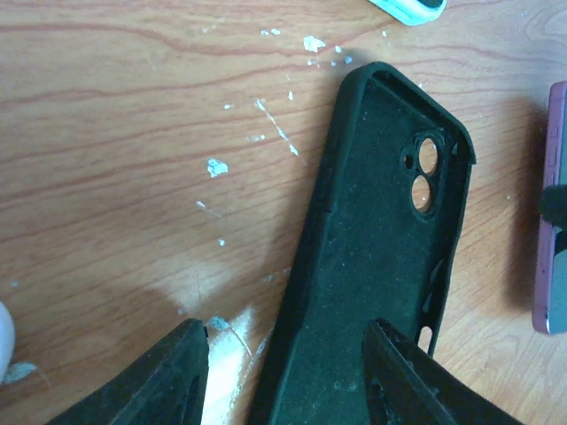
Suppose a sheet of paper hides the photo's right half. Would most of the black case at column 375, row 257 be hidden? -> yes
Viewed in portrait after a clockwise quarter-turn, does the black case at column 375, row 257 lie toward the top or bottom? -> bottom
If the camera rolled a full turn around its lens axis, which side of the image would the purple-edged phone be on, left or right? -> right
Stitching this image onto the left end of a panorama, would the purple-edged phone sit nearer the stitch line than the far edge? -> yes
